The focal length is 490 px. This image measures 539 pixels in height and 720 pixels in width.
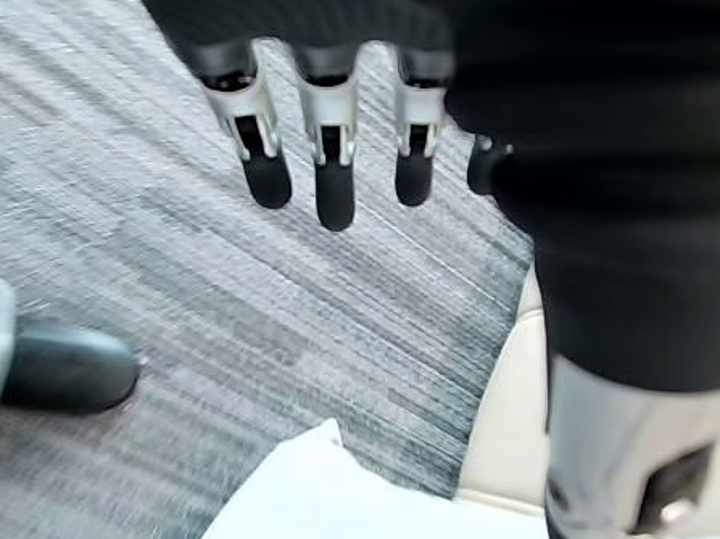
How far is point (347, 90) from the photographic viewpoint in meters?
0.15

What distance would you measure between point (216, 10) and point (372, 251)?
1.522ft

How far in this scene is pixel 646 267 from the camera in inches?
2.11

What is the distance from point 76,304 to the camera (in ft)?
1.35

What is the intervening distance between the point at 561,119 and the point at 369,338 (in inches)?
18.22

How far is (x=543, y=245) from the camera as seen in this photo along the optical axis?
62 millimetres

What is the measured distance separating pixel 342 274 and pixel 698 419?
0.46 m

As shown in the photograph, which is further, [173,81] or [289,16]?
[173,81]

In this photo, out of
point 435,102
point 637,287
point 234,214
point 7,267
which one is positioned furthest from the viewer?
point 234,214

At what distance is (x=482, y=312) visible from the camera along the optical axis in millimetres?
576

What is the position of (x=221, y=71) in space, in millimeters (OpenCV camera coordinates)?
(-32, -47, 120)

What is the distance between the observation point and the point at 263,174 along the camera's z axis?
17.1cm

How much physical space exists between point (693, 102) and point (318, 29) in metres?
0.05

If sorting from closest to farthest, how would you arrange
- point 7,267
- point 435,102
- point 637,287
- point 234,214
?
1. point 637,287
2. point 435,102
3. point 7,267
4. point 234,214

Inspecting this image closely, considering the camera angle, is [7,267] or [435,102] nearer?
[435,102]

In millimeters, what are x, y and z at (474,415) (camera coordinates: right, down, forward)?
(129, 164, 535)

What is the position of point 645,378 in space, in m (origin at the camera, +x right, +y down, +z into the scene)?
(0.037, 0.014, 0.061)

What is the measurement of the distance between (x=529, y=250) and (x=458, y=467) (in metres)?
0.30

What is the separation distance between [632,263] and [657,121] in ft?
0.05

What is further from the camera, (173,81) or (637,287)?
(173,81)

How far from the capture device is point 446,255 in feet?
1.89

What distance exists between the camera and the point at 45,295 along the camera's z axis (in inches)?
15.84

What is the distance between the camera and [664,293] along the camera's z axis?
0.179 ft
